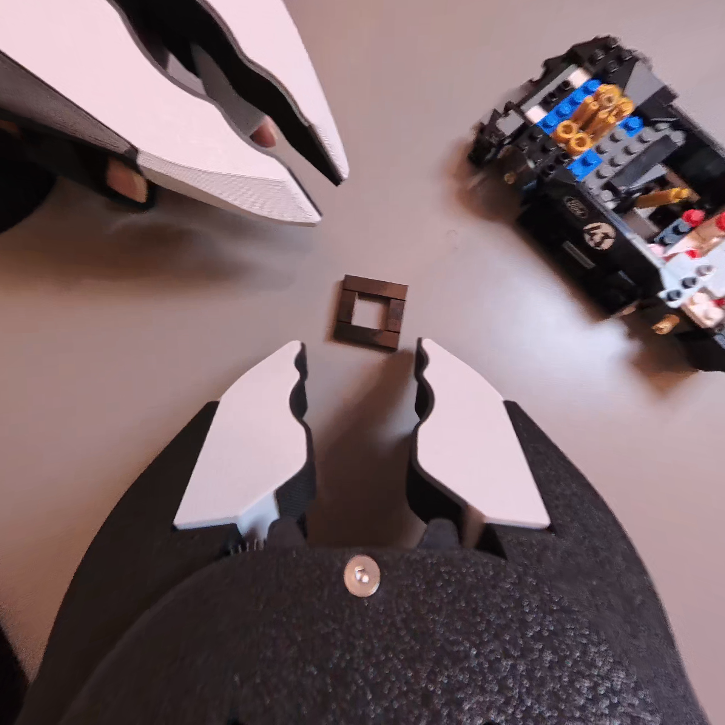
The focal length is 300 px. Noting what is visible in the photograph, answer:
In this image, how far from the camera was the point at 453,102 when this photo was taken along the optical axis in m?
0.162

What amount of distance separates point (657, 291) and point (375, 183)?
5.35 inches

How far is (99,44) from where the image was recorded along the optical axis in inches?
2.98

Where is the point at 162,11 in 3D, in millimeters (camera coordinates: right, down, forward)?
(-57, -101, 87)

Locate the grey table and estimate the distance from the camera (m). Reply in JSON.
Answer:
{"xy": [118, 313], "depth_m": 0.160}

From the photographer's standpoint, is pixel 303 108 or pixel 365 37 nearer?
pixel 303 108

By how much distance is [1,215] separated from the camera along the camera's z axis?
0.530 feet

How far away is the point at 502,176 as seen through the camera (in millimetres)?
157

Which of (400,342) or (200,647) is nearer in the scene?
(200,647)

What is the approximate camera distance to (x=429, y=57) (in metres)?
0.165

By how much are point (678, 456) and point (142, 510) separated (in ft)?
0.675

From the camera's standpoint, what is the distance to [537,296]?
15.0 centimetres

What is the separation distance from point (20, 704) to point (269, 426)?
205 mm

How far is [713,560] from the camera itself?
0.441ft

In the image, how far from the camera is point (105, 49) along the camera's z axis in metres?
0.076

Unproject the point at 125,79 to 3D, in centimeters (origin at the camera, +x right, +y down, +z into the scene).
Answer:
(-6.2, -7.4, 7.9)

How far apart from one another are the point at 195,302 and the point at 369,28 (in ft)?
0.588

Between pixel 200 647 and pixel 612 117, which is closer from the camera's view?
pixel 200 647
